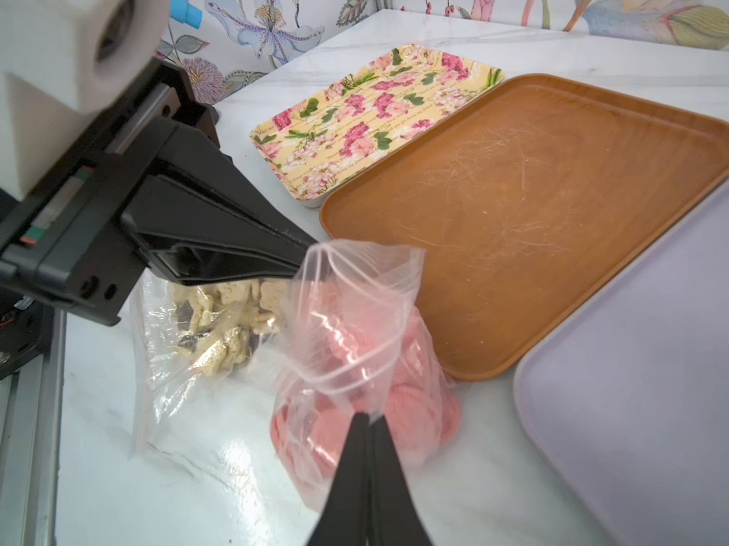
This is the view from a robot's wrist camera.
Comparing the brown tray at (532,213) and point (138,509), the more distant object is the brown tray at (532,213).
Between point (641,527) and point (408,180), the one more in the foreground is point (641,527).
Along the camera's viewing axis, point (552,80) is 33.7 centimeters out.
